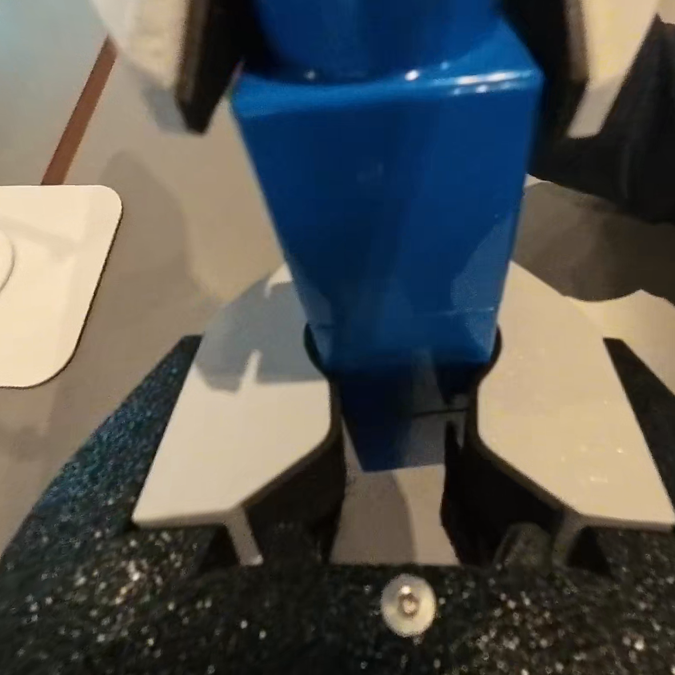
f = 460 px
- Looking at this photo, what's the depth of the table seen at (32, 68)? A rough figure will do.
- 48 cm, roughly.
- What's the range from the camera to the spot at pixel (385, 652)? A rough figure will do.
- Roughly 5 cm.
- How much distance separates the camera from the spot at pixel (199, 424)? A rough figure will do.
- That's 8 cm.
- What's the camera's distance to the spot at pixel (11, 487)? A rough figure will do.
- Roughly 34 cm.
